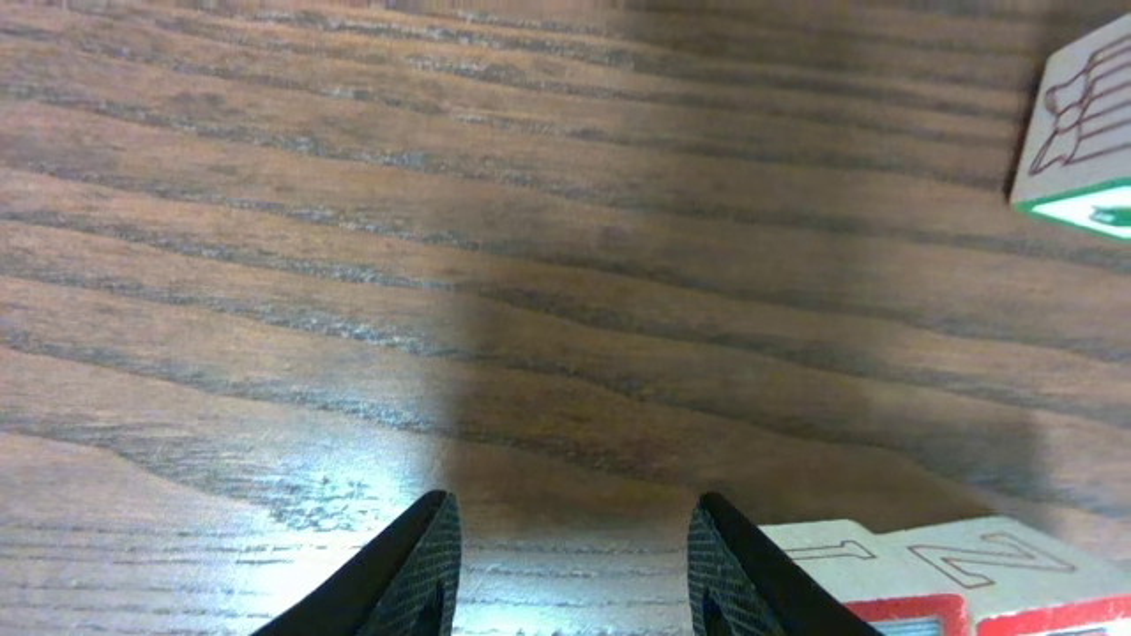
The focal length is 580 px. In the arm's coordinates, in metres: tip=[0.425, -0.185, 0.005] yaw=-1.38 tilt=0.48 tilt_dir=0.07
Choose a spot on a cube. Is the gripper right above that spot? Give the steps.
Cube: pixel (1073, 170)
Where the gripper would land: (559, 496)
Offset right in the image ≈ 0.089 m
Offset up in the image ≈ 0.061 m
Image right, in the arm's axes = (cos(yaw), sin(yaw)) = (cos(-1.38), sin(-1.38)) = (0.190, -0.982)
Image up, in the arm's axes = (-sin(yaw), cos(yaw)) = (0.982, 0.190)
Move = offset right × image right + offset up × image up = 0.089 × (0.190, -0.982) + 0.061 × (0.982, 0.190) = (0.077, -0.076) m
New position = tip + move = (0.425, -0.185) + (0.077, -0.076) = (0.502, -0.261) m
Length of the move = √(0.077² + (-0.076)²) = 0.108 m
Lined up (within 0.02 m)? 0.108 ≥ 0.02, so no
